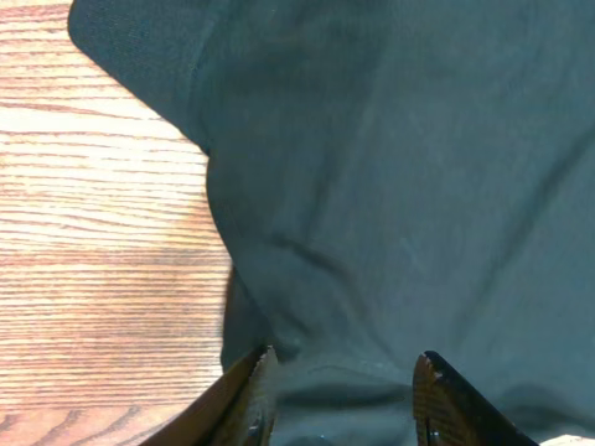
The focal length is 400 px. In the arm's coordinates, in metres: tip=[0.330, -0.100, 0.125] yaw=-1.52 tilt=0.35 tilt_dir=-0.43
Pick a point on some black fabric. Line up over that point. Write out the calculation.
Black fabric: pixel (475, 179)
Where the gripper would land: (306, 249)
Error right in the image: about 0.098 m
Error up in the image: about 0.039 m
Image right, in the arm's axes = (cos(yaw), sin(yaw)) = (cos(-1.52), sin(-1.52)) = (0.051, -0.999)
Image up, in the arm's axes = (-sin(yaw), cos(yaw)) = (0.999, 0.051)
Move = error right * image right + error up * image up = 0.098 * (0.051, -0.999) + 0.039 * (0.999, 0.051) = (0.044, -0.096) m
New position = tip + move = (0.330, -0.100) + (0.044, -0.096) = (0.374, -0.196) m
Distance to move = sqrt(0.044^2 + (-0.096)^2) = 0.106 m
Lined up already (within 0.02 m)? 0.106 >= 0.02, so no
